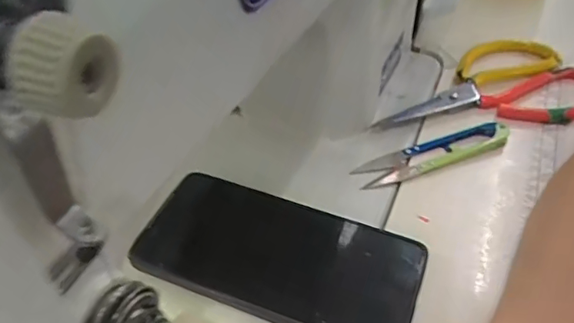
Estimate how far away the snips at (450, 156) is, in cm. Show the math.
Edge pixels: (349, 174), (504, 124)
Physical span ~ 11.8 cm
Span in the image = sqrt((504 - 349)**2 + (174 - 124)**2) = 163 px
Focal length ~ 510 px
Depth = focal length * physical span / span in the image = 510 * 11.8 / 163 = 36.9 cm
